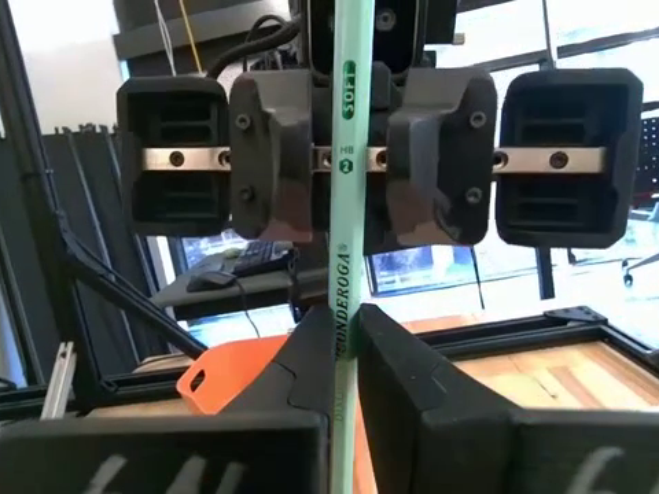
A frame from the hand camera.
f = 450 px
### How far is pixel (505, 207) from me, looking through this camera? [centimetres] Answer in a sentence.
The distance between the lens and pixel (505, 207) is 16cm.

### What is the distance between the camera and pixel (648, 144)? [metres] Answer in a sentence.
The range from the camera to pixel (648, 144) is 2.10m.

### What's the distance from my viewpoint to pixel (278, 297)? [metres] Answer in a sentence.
Measured from the camera, pixel (278, 297) is 0.99m away.

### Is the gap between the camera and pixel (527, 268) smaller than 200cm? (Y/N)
N

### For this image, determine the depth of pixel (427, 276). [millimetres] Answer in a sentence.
Looking through the camera, pixel (427, 276) is about 3561mm away.

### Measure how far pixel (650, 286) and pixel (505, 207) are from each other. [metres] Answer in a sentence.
The real-world distance between pixel (650, 286) and pixel (505, 207) is approximately 3.72m.

